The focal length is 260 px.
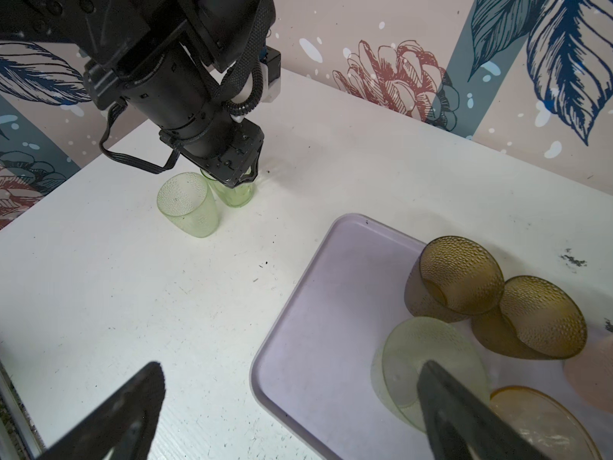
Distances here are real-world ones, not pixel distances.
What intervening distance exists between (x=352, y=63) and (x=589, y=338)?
542 millimetres

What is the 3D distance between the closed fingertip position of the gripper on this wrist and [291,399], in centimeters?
24.5

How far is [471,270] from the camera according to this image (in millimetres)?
296

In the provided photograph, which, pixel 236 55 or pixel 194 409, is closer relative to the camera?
pixel 236 55

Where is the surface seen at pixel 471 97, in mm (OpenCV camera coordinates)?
(280, -212, 456)

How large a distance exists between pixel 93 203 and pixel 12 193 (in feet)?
0.62

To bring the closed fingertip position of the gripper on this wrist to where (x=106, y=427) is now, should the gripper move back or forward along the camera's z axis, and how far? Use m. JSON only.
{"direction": "back", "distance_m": 0.031}

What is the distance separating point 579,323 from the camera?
0.26 metres

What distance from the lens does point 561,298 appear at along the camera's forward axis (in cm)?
27.3

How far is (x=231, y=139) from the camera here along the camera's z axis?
0.849ft

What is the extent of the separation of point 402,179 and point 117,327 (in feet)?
1.58

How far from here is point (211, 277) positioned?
37.4 centimetres

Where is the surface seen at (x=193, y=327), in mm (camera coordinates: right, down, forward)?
(-152, 123, 342)

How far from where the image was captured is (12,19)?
0.368ft

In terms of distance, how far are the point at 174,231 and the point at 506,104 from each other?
0.57 meters

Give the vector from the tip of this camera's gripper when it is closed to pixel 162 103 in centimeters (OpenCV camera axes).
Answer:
(-9.9, -13.6, 8.7)

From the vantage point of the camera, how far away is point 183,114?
199mm

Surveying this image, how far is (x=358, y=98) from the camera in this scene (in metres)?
0.56

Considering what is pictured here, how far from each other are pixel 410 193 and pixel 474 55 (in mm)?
221

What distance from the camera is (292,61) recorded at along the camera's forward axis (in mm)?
611

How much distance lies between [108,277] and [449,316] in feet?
1.50

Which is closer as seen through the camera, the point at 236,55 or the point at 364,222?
the point at 236,55

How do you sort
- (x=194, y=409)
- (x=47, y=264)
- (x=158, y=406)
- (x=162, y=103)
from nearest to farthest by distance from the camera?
(x=158, y=406), (x=162, y=103), (x=194, y=409), (x=47, y=264)

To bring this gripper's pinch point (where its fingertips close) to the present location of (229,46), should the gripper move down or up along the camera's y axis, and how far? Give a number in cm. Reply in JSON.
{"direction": "up", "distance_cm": 17.6}

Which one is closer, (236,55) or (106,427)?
(106,427)

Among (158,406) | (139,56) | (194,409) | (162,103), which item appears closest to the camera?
(158,406)

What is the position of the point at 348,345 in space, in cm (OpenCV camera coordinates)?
(5.1, 13.3, 32.6)
